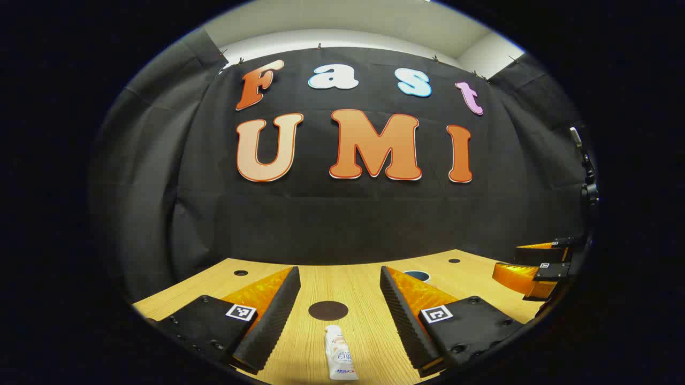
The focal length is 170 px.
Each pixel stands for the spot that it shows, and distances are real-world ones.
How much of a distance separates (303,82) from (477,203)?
1185 mm

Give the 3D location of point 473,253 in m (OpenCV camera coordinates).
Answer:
(0.775, 0.376, 0.738)

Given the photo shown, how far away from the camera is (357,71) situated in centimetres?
68.8

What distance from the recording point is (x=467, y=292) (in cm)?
28.2

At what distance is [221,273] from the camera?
0.41m

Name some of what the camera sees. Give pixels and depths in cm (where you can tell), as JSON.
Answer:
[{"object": "dark round coaster", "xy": [328, 310], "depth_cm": 29.6}, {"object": "toothpaste", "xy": [339, 353]}]

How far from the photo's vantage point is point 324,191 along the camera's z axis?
0.71 metres

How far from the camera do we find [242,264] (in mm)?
526

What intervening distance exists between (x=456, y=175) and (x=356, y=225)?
1.891 ft

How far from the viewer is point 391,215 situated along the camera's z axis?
2.370ft

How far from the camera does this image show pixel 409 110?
70.0cm

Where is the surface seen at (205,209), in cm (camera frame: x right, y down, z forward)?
(-64.6, 6.5, 61.3)

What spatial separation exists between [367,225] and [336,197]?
19.0 centimetres

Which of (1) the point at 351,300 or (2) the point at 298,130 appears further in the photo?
(2) the point at 298,130

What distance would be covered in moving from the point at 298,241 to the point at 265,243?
0.16 meters

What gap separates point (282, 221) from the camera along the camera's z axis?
703mm

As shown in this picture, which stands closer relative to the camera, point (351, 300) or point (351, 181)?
point (351, 300)
